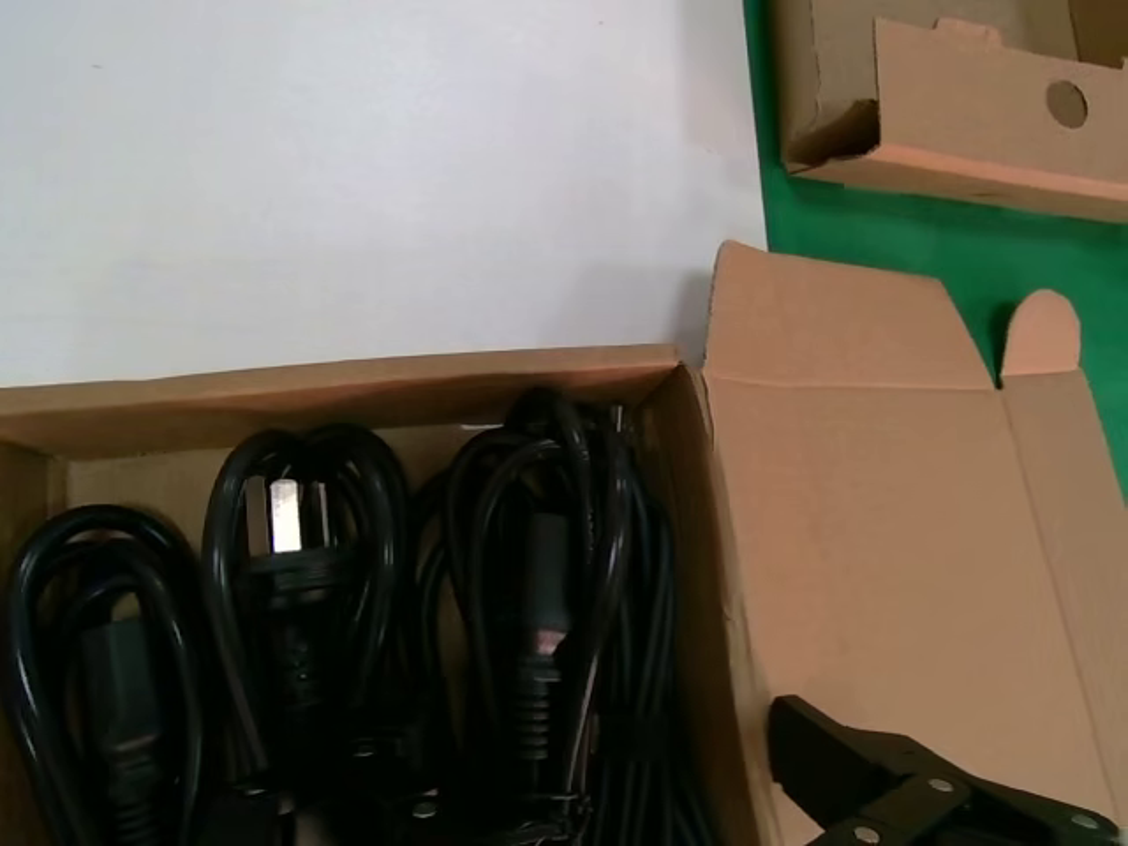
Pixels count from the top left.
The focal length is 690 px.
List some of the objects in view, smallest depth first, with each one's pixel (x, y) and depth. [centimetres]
1. black power cable: [104, 704]; 16.5 cm
2. black power cable: [554, 552]; 17.5 cm
3. black power cable: [316, 635]; 17.6 cm
4. brown cardboard box: [882, 534]; 22.8 cm
5. brown cardboard box: [1010, 103]; 25.0 cm

